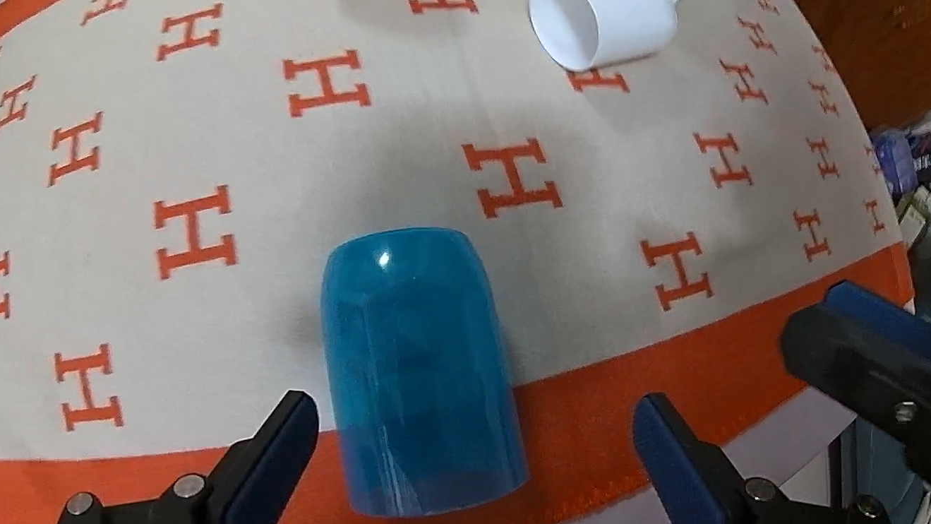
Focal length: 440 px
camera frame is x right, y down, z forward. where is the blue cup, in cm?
[-1.7, 3.2, 14.4]
